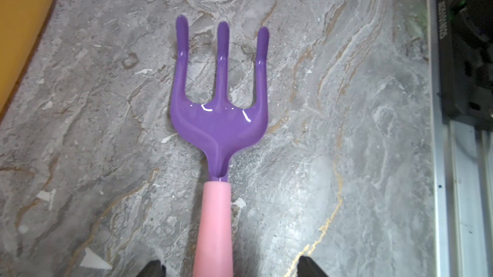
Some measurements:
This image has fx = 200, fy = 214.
Which direction and how far sideways to align the fingertips with the purple fork near (220, 119)? (in mm)
Answer: 7 millimeters left
How far ahead, along the approach direction, is the purple fork near (220, 119) from the gripper fingers?
(a) 35 millimeters
(b) 70 millimeters
Answer: b
